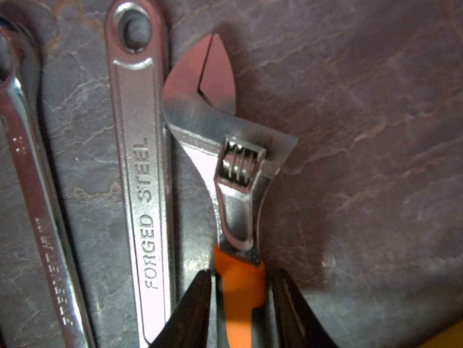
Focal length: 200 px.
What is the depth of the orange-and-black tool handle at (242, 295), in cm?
9.2
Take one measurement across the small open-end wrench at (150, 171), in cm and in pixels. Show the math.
Physical size ≈ 2.5 cm
Edge pixels: (121, 174), (170, 169)
Size in the image = √((170 - 121)² + (174 - 169)²) = 49 px
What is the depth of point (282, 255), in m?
0.10
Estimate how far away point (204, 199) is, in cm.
9.7
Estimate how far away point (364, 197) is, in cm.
8.6
